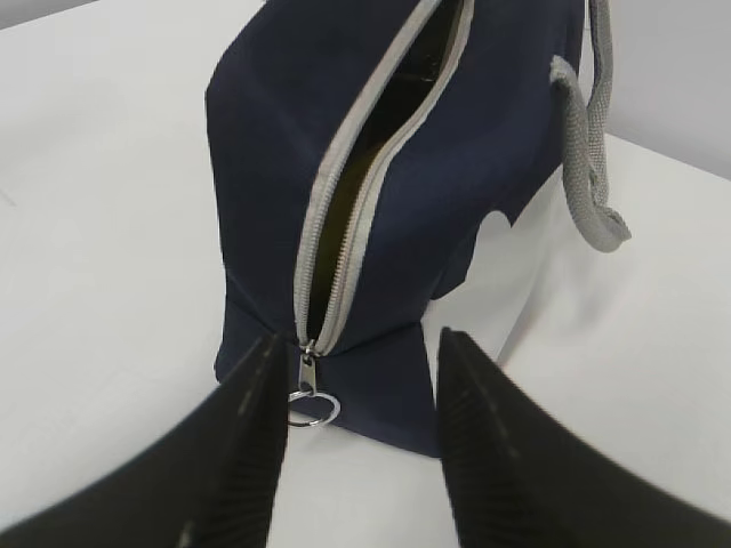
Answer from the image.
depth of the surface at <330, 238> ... 0.207 meters
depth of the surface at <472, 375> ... 0.097 meters
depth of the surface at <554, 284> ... 0.405 meters
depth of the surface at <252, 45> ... 0.208 meters
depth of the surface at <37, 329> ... 0.361 meters
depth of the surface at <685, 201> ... 0.480 meters
